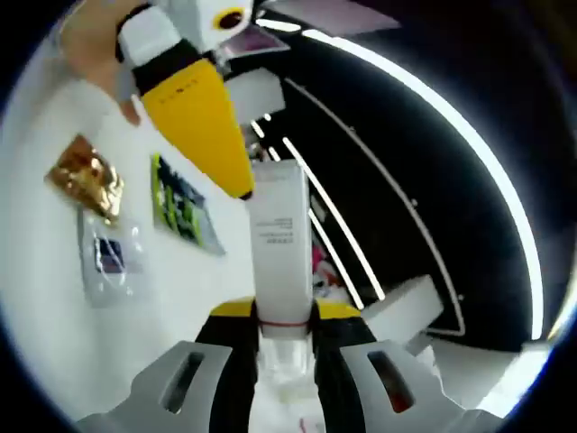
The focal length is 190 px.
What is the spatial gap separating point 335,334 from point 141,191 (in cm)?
19.3

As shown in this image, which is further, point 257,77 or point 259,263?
point 257,77

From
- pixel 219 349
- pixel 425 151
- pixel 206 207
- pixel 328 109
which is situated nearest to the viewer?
pixel 219 349

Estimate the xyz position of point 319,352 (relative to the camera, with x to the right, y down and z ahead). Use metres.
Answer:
(0.013, 0.054, 0.061)

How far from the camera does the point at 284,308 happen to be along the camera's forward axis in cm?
9.0

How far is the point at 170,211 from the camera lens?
0.188 metres

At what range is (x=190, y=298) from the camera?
15.1 cm

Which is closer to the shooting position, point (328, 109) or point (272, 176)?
point (272, 176)

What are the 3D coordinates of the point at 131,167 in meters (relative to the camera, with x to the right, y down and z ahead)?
(-0.152, -0.047, 0.137)

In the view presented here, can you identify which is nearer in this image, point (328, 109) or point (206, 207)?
point (206, 207)

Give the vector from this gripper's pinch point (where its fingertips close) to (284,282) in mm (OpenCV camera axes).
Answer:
(-13, -22, -37)

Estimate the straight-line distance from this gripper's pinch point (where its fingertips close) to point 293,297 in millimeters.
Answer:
40

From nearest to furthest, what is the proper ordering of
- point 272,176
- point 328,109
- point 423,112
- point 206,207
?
point 272,176 < point 206,207 < point 423,112 < point 328,109

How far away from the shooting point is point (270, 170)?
0.297 feet

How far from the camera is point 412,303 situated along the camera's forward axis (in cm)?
212.8

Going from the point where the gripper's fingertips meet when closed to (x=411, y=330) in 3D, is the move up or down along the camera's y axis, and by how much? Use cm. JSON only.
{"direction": "down", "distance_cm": 159.6}

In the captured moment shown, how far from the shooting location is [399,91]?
1.713 metres

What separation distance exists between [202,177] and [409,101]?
2.484 meters

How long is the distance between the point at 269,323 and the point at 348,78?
3.313 m

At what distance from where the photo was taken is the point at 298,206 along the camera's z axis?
0.090 metres

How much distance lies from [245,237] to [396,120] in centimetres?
255.2

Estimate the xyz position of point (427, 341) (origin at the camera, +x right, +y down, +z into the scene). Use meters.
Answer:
(2.445, 2.186, 2.092)

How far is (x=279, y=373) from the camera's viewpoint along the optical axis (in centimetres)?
9.2

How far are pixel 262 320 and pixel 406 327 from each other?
117.29 inches

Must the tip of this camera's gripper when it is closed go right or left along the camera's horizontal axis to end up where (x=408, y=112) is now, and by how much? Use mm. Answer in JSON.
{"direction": "right", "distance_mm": 1508}

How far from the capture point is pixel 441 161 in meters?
1.652
